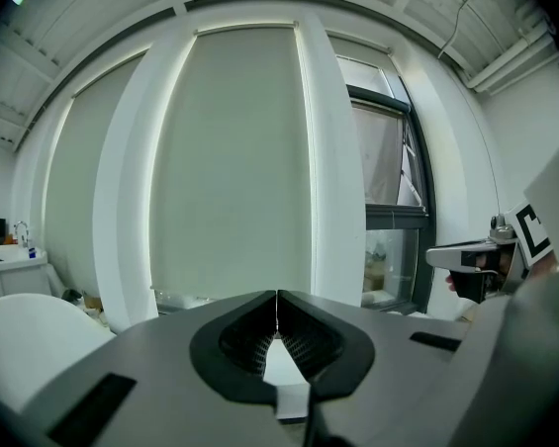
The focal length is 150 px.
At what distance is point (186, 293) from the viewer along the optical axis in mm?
621

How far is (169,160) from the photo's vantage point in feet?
2.02

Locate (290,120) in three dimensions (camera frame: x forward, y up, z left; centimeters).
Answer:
(63.6, 50.2, -5.4)

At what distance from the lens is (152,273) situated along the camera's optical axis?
61.0 cm

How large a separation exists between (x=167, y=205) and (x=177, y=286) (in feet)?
1.31

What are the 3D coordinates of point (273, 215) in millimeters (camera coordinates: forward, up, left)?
(633, 36, 25)

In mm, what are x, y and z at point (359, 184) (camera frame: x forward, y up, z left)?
(441, 125, -259)

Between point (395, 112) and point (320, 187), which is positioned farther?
point (395, 112)

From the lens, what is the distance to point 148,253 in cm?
61.0

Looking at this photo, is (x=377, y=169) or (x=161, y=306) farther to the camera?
(x=377, y=169)

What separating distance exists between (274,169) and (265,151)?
0.10m

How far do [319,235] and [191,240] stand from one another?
55.9 centimetres

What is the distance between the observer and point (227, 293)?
632 mm

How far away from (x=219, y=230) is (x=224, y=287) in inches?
10.25

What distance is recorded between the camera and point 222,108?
0.62 meters

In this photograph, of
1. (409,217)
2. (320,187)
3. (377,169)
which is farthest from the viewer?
(377,169)

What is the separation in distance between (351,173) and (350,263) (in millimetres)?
288

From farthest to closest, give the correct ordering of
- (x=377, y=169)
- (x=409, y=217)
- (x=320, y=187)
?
(x=377, y=169) → (x=409, y=217) → (x=320, y=187)

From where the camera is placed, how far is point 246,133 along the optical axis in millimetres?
628

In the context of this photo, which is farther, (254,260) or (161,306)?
(161,306)

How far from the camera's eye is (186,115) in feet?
2.02

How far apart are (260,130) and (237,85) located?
0.35 m

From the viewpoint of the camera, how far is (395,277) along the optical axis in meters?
1.04
